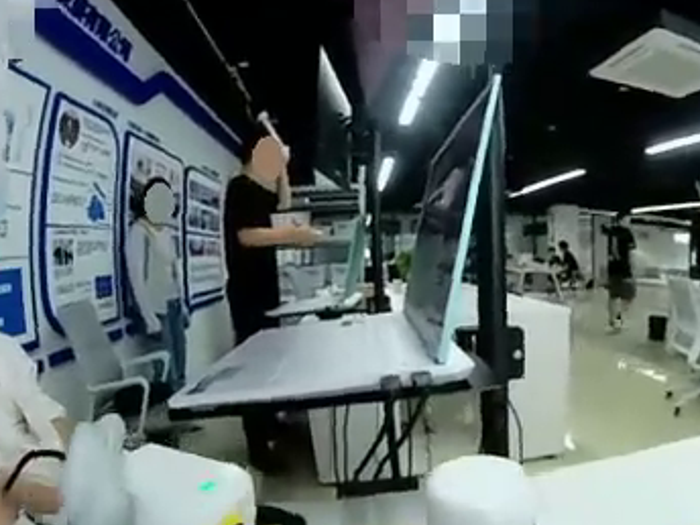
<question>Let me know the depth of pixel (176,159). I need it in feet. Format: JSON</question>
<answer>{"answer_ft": 10.6}</answer>
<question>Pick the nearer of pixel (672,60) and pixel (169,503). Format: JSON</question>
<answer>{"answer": "pixel (169,503)"}</answer>
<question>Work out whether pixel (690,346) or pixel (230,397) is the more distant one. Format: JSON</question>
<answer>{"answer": "pixel (690,346)"}</answer>
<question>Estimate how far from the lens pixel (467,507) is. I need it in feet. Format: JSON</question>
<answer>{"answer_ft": 0.3}</answer>
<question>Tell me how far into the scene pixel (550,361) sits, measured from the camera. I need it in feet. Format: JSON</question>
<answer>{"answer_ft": 5.7}</answer>
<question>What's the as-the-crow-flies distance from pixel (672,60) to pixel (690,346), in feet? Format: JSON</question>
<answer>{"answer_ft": 6.9}</answer>
